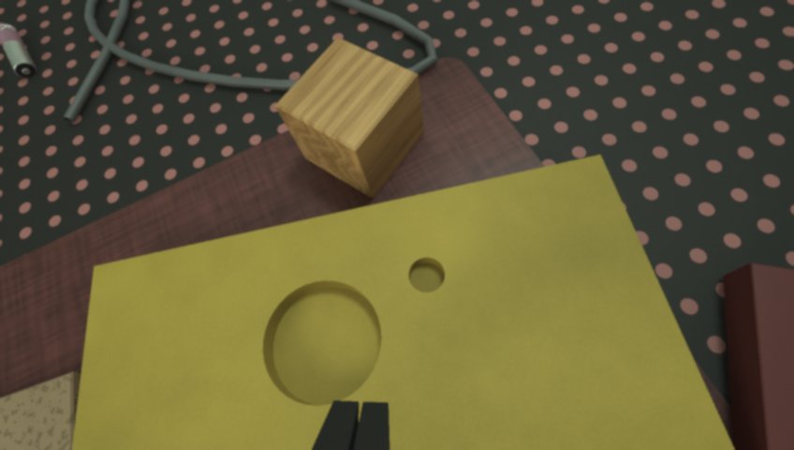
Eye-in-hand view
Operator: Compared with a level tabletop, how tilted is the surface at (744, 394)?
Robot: Approx. 90 degrees
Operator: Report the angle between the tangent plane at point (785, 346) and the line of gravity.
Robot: Approx. 90 degrees
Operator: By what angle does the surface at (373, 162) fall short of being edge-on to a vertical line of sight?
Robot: Approx. 0 degrees
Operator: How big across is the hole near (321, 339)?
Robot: Approx. 4.4 cm
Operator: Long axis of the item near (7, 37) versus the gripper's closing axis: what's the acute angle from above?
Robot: Approx. 50 degrees
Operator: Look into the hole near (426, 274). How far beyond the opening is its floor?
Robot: Approx. 0.7 cm
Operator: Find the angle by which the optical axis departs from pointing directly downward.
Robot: Approx. 24 degrees
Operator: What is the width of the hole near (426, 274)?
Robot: Approx. 1.3 cm
